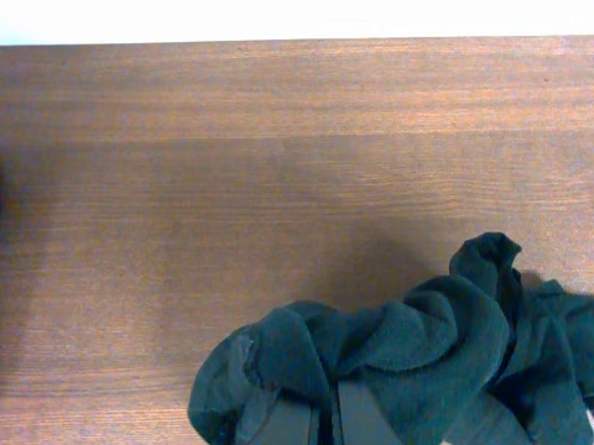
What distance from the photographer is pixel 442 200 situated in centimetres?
42.4

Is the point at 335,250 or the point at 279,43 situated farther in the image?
the point at 279,43

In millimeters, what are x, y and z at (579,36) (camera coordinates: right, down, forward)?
(372, -246, 496)

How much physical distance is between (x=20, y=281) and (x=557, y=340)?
19.65 inches

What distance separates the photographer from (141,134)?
1.573 feet

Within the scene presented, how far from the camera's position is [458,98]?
472mm

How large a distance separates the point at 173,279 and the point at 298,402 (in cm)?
36.8

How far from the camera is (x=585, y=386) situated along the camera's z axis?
12.93 inches

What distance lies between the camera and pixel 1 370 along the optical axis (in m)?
0.390

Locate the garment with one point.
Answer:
(430, 346)

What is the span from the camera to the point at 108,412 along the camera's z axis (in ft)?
1.213

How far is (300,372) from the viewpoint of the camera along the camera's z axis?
78 mm

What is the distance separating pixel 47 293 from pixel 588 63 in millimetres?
678

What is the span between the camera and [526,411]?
29.9 centimetres

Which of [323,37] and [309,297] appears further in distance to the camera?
[323,37]

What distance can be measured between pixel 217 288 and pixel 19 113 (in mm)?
331

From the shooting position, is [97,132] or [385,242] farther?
[97,132]

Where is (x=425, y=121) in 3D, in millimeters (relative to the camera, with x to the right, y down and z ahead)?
(151, -119, 462)
